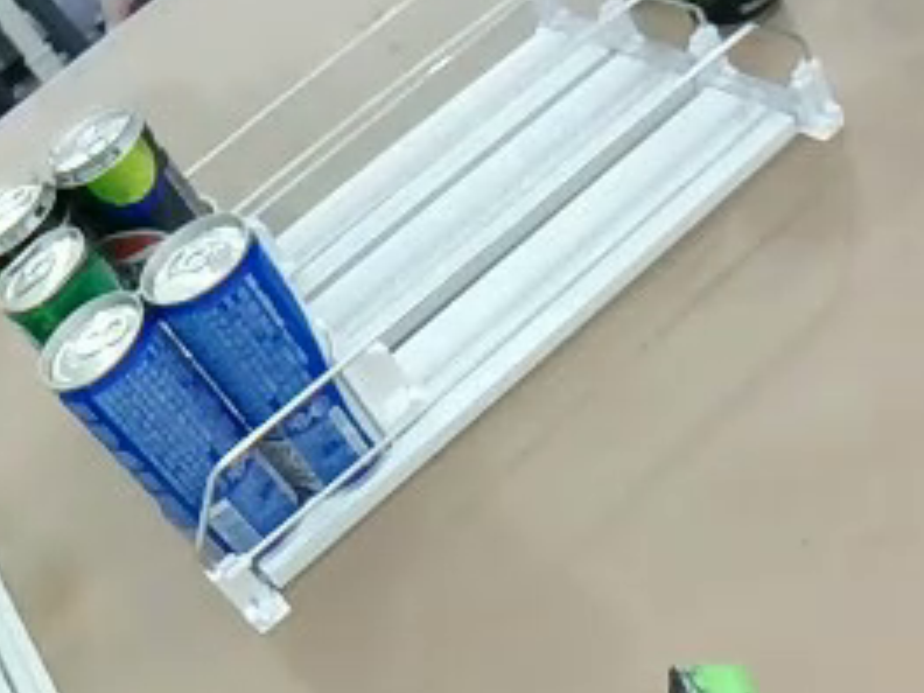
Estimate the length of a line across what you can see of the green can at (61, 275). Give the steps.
Actual size ≈ 4.7 cm
Opposite edges: (9, 311), (96, 252)
Size in pixels = √((96 - 9)² + (311 - 252)²) = 105 px
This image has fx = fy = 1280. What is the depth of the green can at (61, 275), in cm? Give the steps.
Depth = focal length · actual size / size in pixels = 1280 · 4.7 / 105 = 57.3 cm
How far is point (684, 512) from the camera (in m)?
0.494
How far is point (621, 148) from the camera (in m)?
0.657
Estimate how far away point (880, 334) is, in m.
0.505
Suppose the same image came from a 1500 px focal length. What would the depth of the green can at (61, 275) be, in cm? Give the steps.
Depth = focal length · actual size / size in pixels = 1500 · 4.7 / 105 = 67.1 cm
